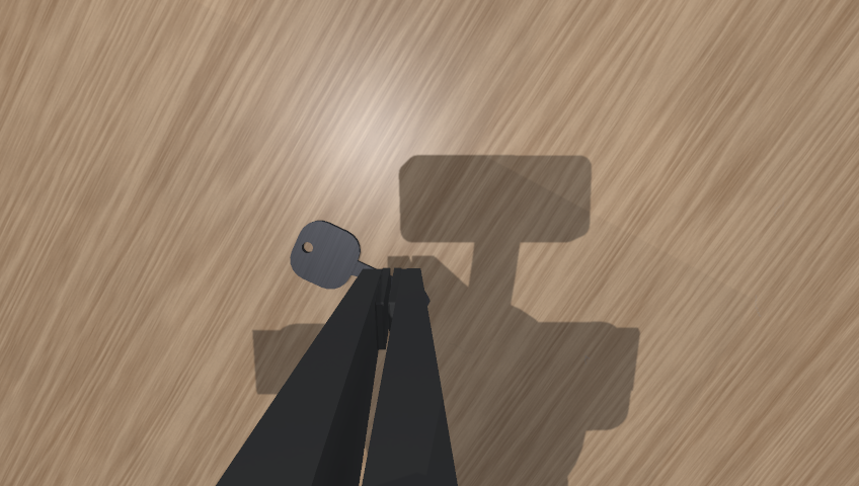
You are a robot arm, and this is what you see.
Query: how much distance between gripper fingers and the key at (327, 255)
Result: The key at (327, 255) is 1.5 inches away.
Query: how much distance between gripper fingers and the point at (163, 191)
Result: The point at (163, 191) is 3.7 inches away.
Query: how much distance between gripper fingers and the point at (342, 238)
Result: The point at (342, 238) is 1.4 inches away.
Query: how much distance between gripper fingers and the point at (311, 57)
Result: The point at (311, 57) is 3.3 inches away.
